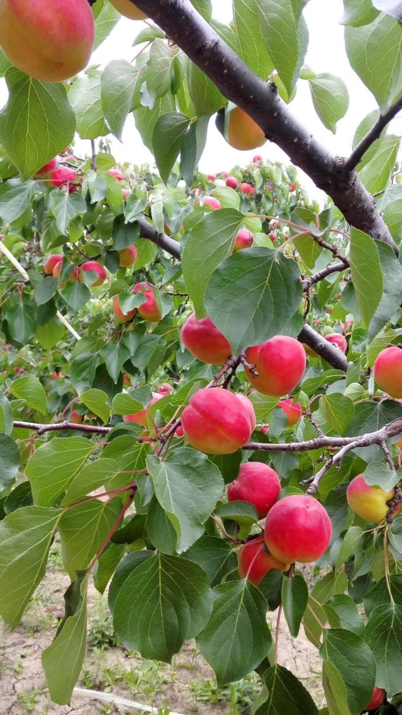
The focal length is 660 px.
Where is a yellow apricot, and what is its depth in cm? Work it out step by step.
Location: (244, 131)
Edge pixels: (230, 112), (256, 148)
Span in pixels = √((256 - 230)² + (148 - 112)²) = 44 px
Actual span ≈ 3.4 cm
Depth = focal length · actual span / span in pixels = 660 · 3.4 / 44 = 51.0 cm
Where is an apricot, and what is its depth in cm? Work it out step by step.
Location: (217, 421)
Edge pixels: (182, 416), (253, 425)
Span in pixels = √((253 - 182)² + (425 - 416)²) = 72 px
Actual span ≈ 5.0 cm
Depth = focal length · actual span / span in pixels = 660 · 5.0 / 72 = 45.8 cm
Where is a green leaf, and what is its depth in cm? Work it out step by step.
Location: (67, 644)
Edge pixels: (57, 703), (81, 574)
Span in pixels = √((81 - 57)² + (703 - 574)²) = 131 px
Actual span ≈ 8.9 cm
Depth = focal length · actual span / span in pixels = 660 · 8.9 / 131 = 44.8 cm
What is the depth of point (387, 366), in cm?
59.2
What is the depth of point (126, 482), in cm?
49.0
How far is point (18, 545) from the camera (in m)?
0.46
